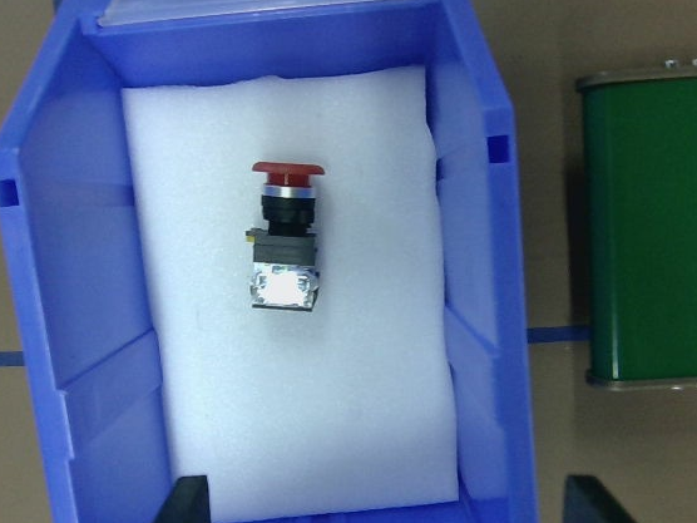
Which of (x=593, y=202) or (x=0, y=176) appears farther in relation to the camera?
(x=593, y=202)

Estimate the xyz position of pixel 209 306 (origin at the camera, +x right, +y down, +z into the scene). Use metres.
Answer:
(-0.080, 0.026, 0.335)

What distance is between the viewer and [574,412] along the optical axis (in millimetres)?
372

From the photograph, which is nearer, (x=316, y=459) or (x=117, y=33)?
(x=117, y=33)

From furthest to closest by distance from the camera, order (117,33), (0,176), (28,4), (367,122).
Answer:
(28,4) > (367,122) > (117,33) > (0,176)

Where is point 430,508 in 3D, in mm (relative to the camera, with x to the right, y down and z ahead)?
(49, 147, 342)

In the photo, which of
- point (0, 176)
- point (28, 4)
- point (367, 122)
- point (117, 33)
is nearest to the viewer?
point (0, 176)

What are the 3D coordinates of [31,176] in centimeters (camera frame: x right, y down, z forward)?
(-12.7, -3.4, 23.3)

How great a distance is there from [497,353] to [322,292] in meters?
0.129

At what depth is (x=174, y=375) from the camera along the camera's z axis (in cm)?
33.9

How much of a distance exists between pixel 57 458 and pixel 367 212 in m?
0.194

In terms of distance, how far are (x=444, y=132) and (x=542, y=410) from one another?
194mm

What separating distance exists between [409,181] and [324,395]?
0.437 ft

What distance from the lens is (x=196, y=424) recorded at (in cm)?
34.1

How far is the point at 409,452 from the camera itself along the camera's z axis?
34.0cm

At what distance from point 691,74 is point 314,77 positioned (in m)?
0.191

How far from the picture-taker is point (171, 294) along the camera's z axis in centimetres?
33.5

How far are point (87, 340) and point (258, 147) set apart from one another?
13.7 cm

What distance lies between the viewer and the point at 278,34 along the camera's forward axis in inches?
11.65

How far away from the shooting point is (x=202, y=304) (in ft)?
1.100

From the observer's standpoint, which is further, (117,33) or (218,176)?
(218,176)

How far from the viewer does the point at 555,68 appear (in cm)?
35.1

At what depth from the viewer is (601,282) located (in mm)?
300
